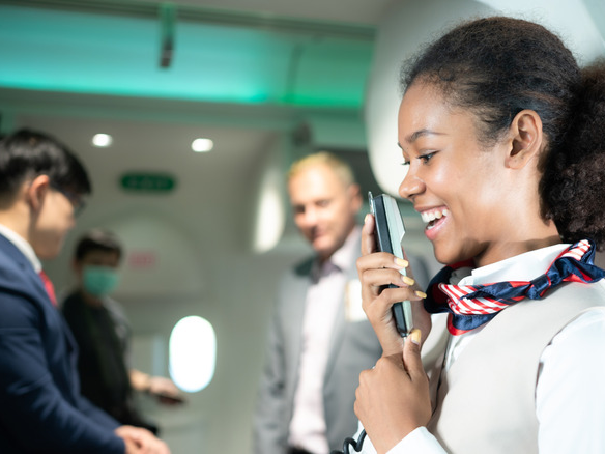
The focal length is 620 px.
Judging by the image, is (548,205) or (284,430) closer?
(548,205)

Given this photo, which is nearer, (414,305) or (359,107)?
(414,305)

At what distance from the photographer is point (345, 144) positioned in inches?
98.5

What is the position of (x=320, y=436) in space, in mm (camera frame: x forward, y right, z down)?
(1952, 58, 659)

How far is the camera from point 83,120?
2.43 metres

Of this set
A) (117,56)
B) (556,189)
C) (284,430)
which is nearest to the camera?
(556,189)

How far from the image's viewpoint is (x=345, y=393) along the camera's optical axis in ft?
5.92

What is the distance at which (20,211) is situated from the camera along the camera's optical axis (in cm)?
157

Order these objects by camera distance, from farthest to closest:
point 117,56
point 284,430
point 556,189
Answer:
point 117,56, point 284,430, point 556,189

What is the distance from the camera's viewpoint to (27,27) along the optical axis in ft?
7.58

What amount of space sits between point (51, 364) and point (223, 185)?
4.23 feet

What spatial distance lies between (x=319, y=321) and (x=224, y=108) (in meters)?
0.99

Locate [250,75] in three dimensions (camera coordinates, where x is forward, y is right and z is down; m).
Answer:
(2.52, -0.21, -0.61)

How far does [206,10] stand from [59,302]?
117cm

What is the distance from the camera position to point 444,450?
56 cm

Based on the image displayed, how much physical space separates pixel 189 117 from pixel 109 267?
0.66 m

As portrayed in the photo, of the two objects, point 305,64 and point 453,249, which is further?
point 305,64

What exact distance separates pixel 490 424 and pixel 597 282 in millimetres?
186

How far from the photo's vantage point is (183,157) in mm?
2553

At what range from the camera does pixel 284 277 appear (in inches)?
90.1

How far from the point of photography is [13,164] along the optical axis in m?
1.59

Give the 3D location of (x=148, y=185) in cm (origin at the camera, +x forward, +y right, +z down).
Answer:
(253, -61, -17)

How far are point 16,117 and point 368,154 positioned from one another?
4.36ft
